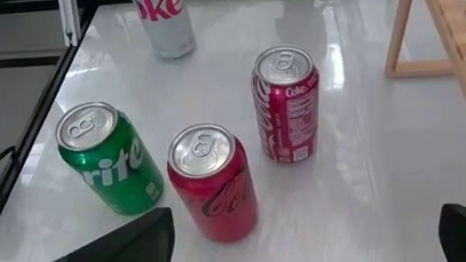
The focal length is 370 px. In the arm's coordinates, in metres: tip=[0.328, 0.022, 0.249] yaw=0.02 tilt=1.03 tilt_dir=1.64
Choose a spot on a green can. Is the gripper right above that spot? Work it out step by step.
Green can: at (113, 157)
Where the gripper would land: below the image
Offset right in the image ≈ -0.163 m
Offset up in the image ≈ 0.151 m
Image right, in the arm's axes = (cos(yaw), sin(yaw)) = (cos(0.02), sin(0.02)) = (1.000, 0.020)
Image up, in the arm's axes = (-sin(yaw), cos(yaw)) = (-0.020, 1.000)
Move = offset right · image right + offset up · image up = -0.163 · (1.000, 0.020) + 0.151 · (-0.020, 1.000) = (-0.166, 0.148) m
Goal = tip + move = (0.328, 0.022) + (-0.166, 0.148) = (0.162, 0.170) m
Distance to move = √((-0.166)² + 0.148²) = 0.222 m
Lined up (within 0.02 m)? 0.222 ≥ 0.02, so no
